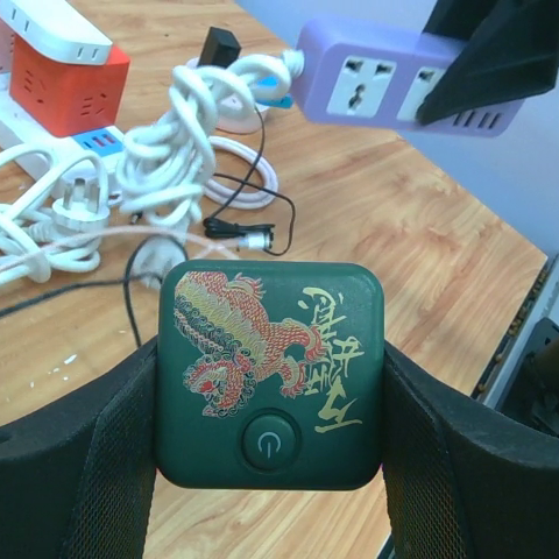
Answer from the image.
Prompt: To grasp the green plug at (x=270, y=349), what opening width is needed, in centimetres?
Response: 5.4

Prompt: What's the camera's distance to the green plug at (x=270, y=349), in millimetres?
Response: 119

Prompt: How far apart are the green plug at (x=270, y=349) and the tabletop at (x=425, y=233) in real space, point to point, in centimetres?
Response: 49.4

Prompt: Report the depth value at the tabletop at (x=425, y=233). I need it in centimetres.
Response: 57.6

